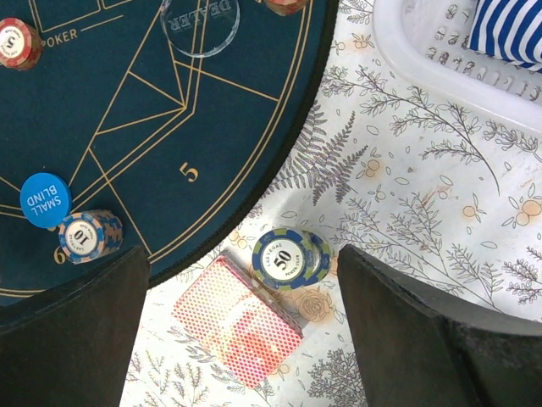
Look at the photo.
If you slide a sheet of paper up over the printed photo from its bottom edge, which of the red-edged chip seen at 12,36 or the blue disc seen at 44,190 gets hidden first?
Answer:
the blue disc
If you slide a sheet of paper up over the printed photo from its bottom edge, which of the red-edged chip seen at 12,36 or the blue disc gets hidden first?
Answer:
the blue disc
